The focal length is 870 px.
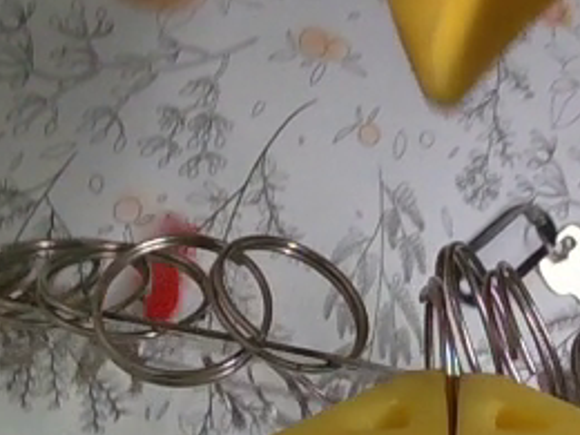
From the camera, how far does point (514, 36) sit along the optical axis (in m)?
0.11

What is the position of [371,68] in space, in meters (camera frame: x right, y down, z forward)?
(0.032, -0.058, 0.336)

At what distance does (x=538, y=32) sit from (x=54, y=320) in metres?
0.22

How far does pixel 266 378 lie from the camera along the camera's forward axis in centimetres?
29.4

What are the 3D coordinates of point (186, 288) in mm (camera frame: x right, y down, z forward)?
(-33, 22, 299)

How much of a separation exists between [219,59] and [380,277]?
0.10 metres

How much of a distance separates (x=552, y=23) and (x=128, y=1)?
174 millimetres

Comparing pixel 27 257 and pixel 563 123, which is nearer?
pixel 27 257

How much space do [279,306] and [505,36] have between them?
0.679 ft

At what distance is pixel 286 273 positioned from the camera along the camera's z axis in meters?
0.31

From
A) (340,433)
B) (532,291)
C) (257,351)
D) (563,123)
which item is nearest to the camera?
(340,433)

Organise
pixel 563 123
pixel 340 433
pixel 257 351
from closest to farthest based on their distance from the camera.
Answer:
pixel 340 433 < pixel 257 351 < pixel 563 123

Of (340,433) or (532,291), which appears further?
(532,291)

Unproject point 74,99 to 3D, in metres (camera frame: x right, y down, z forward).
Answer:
(-0.074, -0.042, 0.315)

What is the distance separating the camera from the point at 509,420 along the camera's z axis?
0.08 meters

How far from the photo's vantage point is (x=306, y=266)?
30.7 cm

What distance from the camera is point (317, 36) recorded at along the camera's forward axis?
0.34 m

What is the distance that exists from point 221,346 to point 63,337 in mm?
48

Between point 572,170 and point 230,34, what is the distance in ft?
0.47

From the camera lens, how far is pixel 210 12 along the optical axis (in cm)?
33.3

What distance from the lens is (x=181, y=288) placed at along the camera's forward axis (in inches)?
11.76

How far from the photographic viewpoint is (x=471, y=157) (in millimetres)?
330
